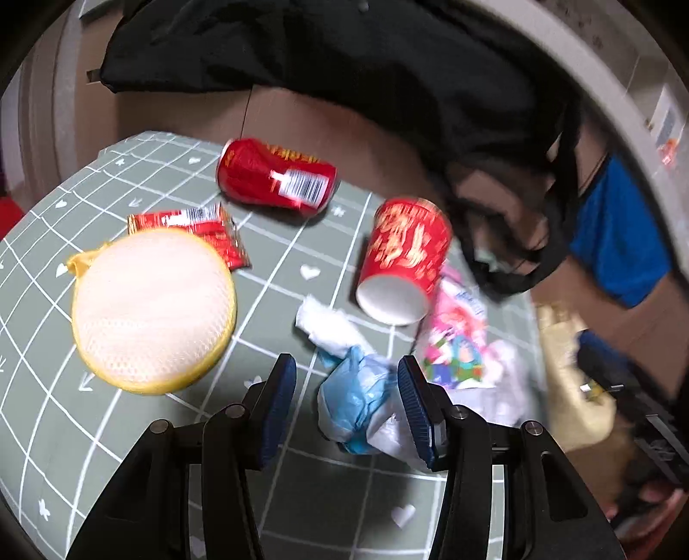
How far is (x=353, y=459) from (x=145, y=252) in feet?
0.563

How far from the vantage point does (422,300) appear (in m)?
0.165

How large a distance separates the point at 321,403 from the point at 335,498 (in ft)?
0.177

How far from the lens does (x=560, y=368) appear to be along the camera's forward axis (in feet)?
0.767

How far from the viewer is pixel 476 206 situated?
0.279 meters

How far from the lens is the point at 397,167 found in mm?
289

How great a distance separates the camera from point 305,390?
14.2cm

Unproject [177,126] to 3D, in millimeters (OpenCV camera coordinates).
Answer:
(-252, -246, 279)

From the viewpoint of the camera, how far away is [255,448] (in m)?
0.062

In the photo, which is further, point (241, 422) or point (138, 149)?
point (138, 149)

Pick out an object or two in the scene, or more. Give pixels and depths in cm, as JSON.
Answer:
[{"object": "crumpled blue-and-white plastic bag", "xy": [358, 401], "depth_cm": 11.5}]

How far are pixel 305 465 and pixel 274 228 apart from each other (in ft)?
0.602

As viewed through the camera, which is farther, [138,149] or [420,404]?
[138,149]

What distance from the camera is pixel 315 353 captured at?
0.522ft

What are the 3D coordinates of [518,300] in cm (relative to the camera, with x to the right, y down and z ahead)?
(22.3, 1.3, 28.9)

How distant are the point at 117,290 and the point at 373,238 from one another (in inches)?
6.92

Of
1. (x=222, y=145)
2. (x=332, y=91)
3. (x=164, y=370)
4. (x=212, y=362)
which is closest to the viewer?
(x=164, y=370)

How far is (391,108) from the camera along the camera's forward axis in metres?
0.218
